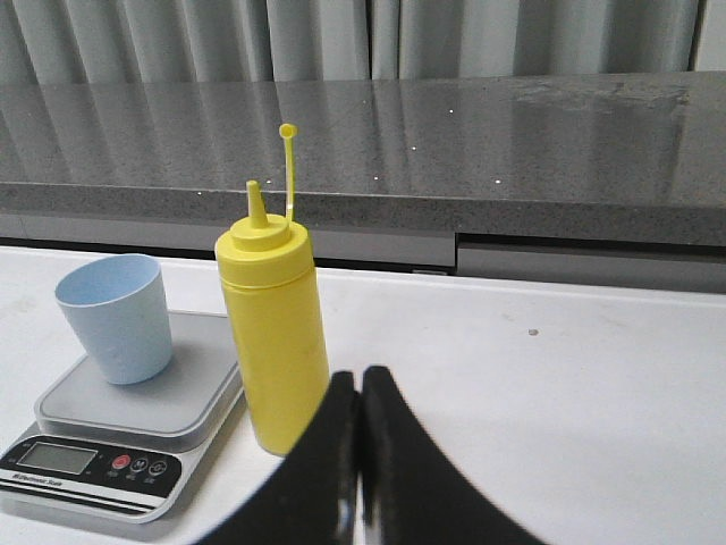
Question: What's the camera's distance to the cup at pixel (132, 326)? Give it in m. Format: JSON
Answer: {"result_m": 0.408}

Question: Depth estimate for the scale at pixel (109, 451), please. Give it in m. Format: JSON
Answer: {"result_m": 0.401}

Question: How far is it from the bottle at pixel (266, 266) over to the cup at pixel (132, 326)? Give it in m. Format: JSON
Answer: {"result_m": 0.135}

Question: Determine the length of the cup at pixel (132, 326). Give it in m. Format: JSON
Answer: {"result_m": 0.101}

